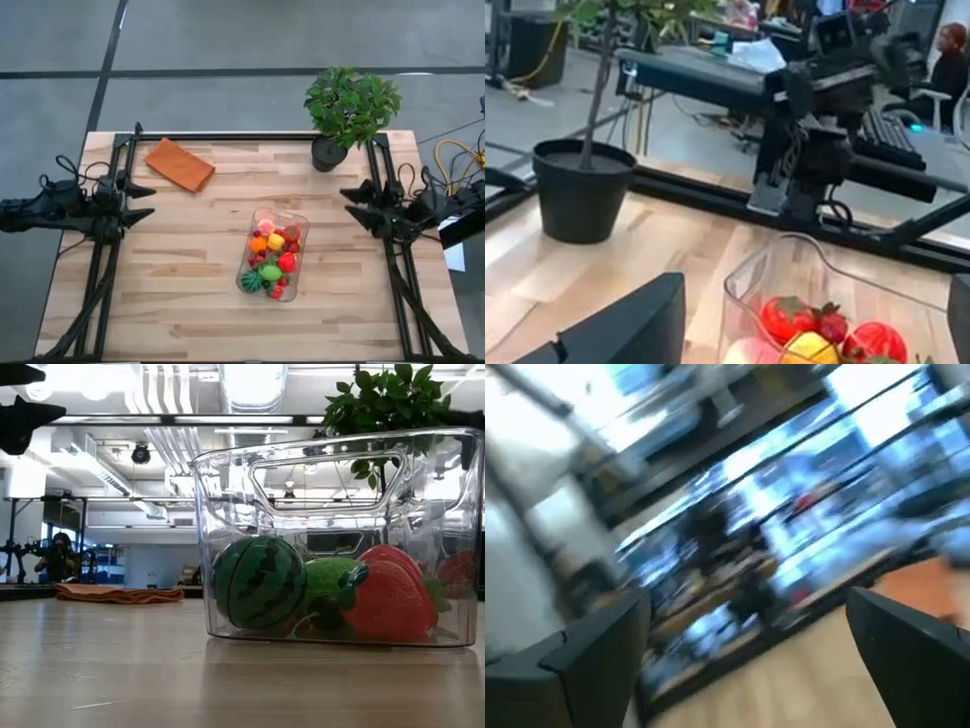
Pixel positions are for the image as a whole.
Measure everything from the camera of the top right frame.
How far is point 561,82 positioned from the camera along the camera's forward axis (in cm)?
413.4

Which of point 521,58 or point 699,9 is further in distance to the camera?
point 521,58

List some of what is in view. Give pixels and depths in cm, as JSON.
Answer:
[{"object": "tupperware", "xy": [765, 272], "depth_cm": 53.9}]

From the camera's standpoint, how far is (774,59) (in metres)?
1.343

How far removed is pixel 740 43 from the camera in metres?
1.384

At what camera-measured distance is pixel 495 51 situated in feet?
13.141

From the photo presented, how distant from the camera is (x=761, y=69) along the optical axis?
131.6 cm

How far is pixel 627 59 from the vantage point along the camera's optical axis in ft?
4.000

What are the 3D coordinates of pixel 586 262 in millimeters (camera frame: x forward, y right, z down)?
(531, -134, 78)

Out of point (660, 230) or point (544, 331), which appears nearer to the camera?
point (544, 331)

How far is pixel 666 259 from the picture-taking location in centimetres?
56.2

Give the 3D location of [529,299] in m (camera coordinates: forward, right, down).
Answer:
(0.468, -0.166, 0.099)

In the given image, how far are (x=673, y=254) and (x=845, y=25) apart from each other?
309 millimetres

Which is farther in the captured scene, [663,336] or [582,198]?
[582,198]

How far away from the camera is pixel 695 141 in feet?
10.075

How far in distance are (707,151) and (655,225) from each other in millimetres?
2342

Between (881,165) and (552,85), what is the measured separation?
353.9 centimetres

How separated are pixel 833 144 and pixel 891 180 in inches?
12.53
